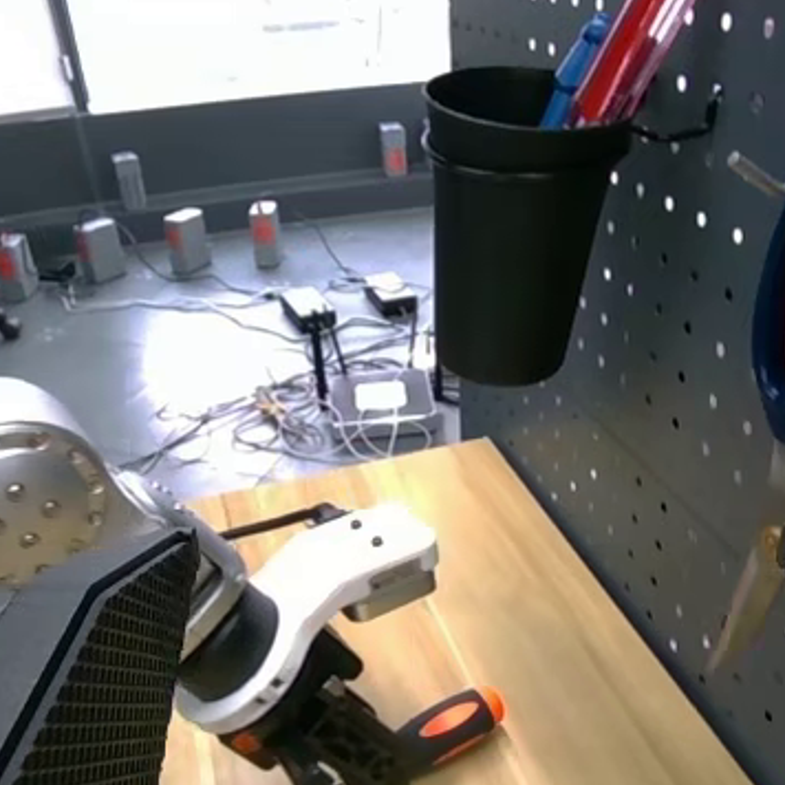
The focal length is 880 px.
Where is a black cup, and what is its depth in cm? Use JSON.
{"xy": [517, 186], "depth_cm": 34.3}
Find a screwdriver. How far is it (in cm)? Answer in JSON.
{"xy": [459, 722], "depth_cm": 41.6}
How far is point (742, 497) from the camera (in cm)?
38.2
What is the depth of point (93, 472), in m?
0.267
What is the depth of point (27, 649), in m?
0.071
